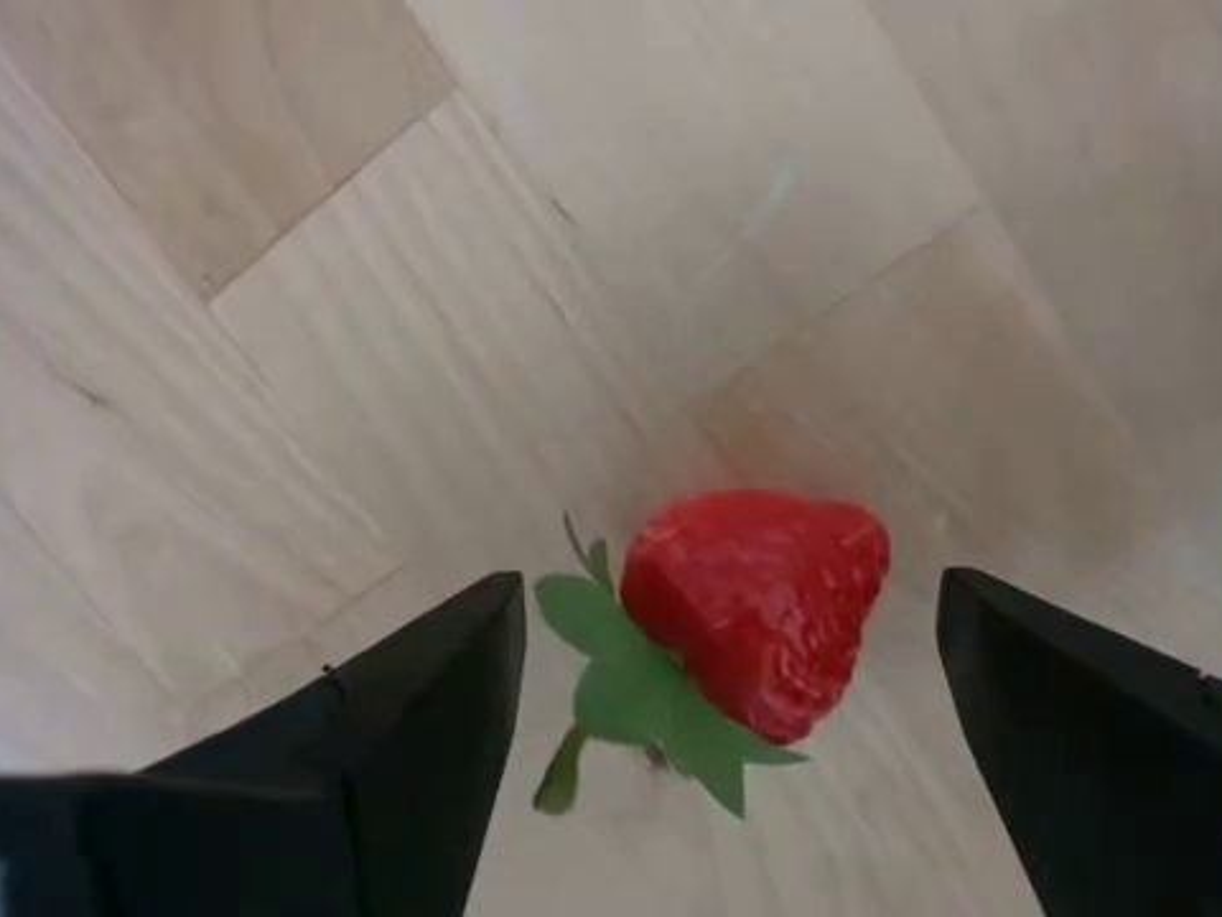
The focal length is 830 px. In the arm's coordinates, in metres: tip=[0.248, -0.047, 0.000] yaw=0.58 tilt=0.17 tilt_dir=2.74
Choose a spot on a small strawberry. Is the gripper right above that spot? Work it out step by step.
Small strawberry: pixel (724, 650)
Spot straight below the gripper: (729, 601)
Error right in the picture ≈ -0.001 m
Error up in the picture ≈ 0.001 m
Picture right, in the arm's axes = (cos(yaw), sin(yaw)) = (cos(0.58), sin(0.58)) = (0.836, 0.548)
Picture up, in the arm's axes = (-sin(yaw), cos(yaw)) = (-0.548, 0.836)
Move = error right * picture right + error up * picture up = -0.001 * (0.836, 0.548) + 0.001 * (-0.548, 0.836) = (-0.001, 0.000) m
Target = tip + move = (0.248, -0.047) + (-0.001, 0.000) = (0.247, -0.047) m
Distance to move = sqrt((-0.001)^2 + 0.000^2) = 0.001 m
Lined up (within 0.02 m)? 0.001 < 0.02, so yes
